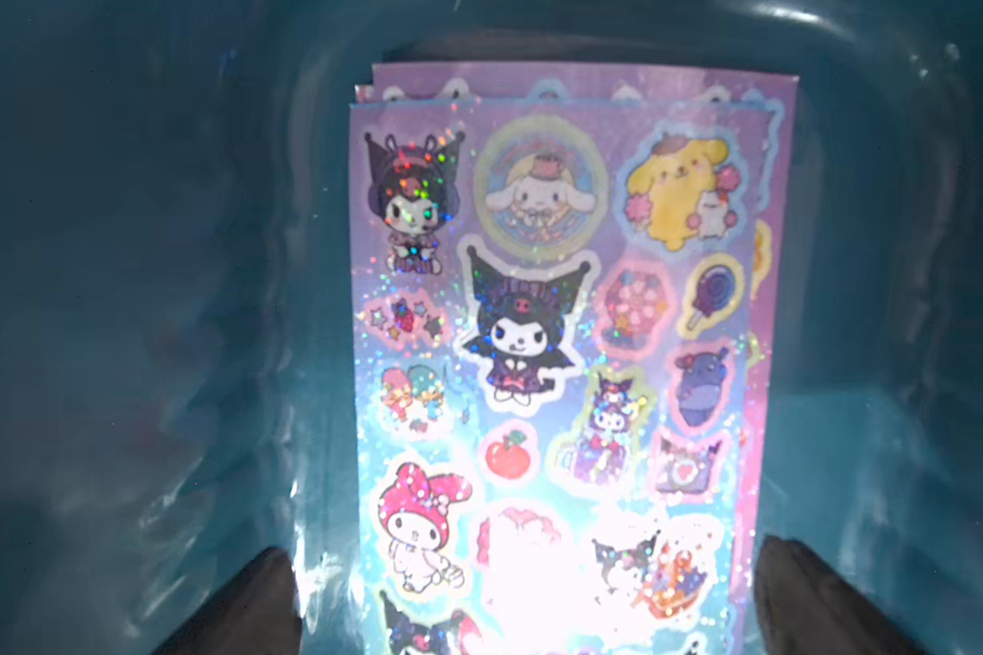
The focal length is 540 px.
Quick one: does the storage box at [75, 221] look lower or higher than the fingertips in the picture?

Higher

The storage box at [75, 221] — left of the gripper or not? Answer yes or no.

Yes

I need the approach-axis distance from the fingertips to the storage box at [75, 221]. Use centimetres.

0.6

